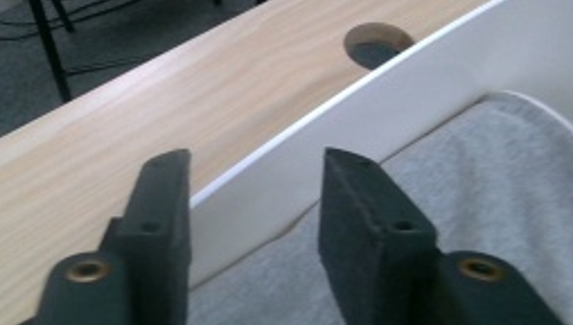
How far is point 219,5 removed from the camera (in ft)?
4.51

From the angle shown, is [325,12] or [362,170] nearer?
[362,170]

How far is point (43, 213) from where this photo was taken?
0.24 m

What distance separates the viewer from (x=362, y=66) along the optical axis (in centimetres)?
33.3

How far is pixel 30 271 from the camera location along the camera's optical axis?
0.23m

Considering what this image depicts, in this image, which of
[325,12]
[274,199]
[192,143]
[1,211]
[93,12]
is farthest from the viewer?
[93,12]

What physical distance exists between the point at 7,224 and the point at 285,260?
15.2cm

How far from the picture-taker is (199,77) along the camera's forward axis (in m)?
0.31

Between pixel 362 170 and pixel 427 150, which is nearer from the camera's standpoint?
pixel 362 170

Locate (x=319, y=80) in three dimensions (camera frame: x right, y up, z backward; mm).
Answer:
(20, 53, -322)

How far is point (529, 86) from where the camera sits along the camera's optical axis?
283mm

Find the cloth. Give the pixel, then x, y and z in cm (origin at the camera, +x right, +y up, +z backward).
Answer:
(544, 229), at (10.9, -2.9, -22.9)

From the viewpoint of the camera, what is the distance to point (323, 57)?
33.5 cm

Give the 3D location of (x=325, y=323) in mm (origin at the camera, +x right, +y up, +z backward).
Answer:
(15, -63, -196)

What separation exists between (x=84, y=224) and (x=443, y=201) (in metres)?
0.17

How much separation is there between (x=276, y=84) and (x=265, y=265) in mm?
155

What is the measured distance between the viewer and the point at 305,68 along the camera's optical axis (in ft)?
1.07

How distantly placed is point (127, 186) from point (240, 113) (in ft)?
0.27
